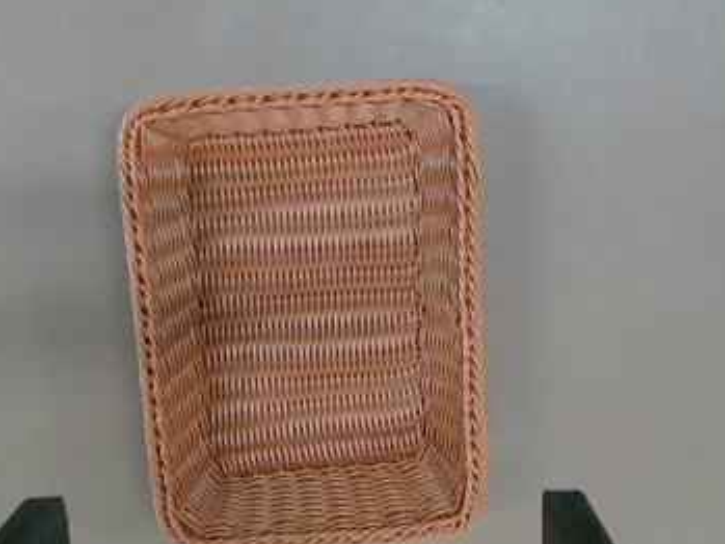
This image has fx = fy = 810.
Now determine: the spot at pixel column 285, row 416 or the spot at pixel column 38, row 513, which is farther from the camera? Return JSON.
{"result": "spot at pixel column 285, row 416"}
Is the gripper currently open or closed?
It is open.
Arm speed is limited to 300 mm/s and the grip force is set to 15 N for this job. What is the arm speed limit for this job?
The arm speed limit for this job is 300 mm/s.
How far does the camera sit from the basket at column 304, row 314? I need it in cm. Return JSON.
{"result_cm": 62.9}
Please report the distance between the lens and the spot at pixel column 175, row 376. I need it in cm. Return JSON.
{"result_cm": 60.5}
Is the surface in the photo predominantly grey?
Yes, it is.
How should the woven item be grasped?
It should be grasped gently by its braided rim to avoid deforming the weave.
